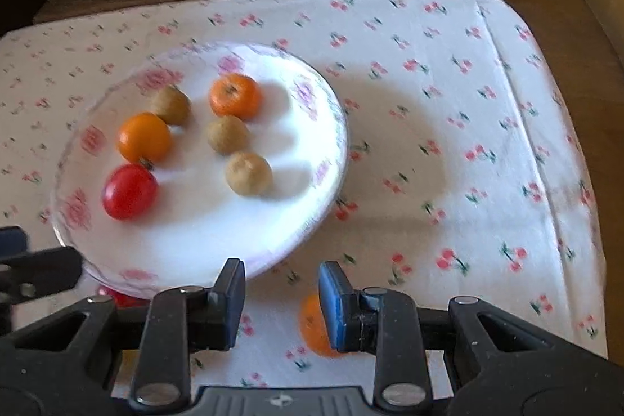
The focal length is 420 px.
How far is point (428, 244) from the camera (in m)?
0.222
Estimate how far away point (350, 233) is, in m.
0.233
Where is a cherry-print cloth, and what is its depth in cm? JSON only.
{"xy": [468, 189], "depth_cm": 23.4}
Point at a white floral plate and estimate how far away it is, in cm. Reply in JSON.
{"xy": [196, 224], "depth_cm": 24.5}
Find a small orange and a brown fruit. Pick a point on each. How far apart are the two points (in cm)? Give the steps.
Small orange: at (234, 95), depth ≈ 26.7 cm
Brown fruit: at (249, 176), depth ≈ 23.4 cm
Difference in the image plane ≈ 5.3 cm
Depth difference = 26.7 − 23.4 = 3.3 cm
Distance = √(difference in the image plane² + depth difference²) = √(5.3² + 3.3²) = 6.2 cm
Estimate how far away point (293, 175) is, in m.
0.250
